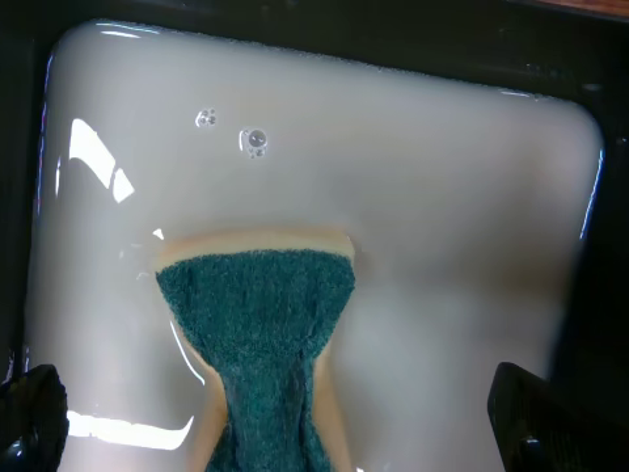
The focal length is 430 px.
I'd like the distance from the camera to the spot at pixel 75,216. (in mm) Leave out the unit. 123
What's the z-distance of the spot at pixel 38,321 from the camera? (in mm) Leave out the unit. 126
Depth estimate for the spot at pixel 270,25, please. (in mm) Leave out the unit. 112
Depth estimate for the spot at pixel 146,455, please. (in mm) Leave out the unit. 137
Give me the range from the camera to the spot at pixel 146,418. (in mm) Leave out the unit. 135
